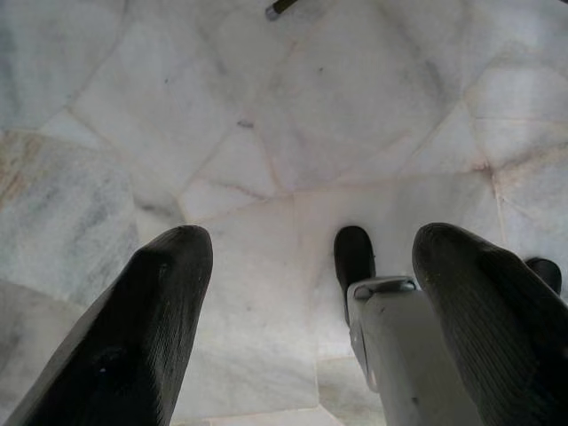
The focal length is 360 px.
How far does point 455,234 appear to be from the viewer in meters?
0.090

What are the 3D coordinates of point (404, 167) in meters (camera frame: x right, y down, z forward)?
(0.223, -0.082, 0.671)

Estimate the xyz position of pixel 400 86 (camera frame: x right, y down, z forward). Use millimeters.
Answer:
(219, -236, 676)

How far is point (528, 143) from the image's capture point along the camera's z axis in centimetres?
65.2

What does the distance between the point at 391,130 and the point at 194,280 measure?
2.137 ft

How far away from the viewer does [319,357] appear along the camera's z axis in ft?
2.226

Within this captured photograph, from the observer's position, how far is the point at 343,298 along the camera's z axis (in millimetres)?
675

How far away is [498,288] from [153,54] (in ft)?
2.651

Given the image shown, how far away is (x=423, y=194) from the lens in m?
0.666

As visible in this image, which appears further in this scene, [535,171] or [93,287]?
[93,287]

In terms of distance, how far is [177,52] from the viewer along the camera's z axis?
0.726m

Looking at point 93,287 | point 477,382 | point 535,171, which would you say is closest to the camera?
point 477,382

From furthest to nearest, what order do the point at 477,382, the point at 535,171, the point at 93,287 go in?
the point at 93,287, the point at 535,171, the point at 477,382

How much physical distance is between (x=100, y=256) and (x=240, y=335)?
33.1 centimetres

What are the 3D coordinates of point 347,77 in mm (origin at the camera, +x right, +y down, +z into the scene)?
(119, -255, 686)

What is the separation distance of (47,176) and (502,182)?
910 millimetres

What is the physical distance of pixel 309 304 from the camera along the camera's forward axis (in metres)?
0.683

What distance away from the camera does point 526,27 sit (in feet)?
2.163

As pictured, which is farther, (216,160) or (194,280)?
(216,160)

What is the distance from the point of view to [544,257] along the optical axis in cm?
63.9

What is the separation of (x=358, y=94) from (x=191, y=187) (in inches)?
14.71

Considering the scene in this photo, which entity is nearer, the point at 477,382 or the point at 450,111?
the point at 477,382

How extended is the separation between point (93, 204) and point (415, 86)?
0.684 m
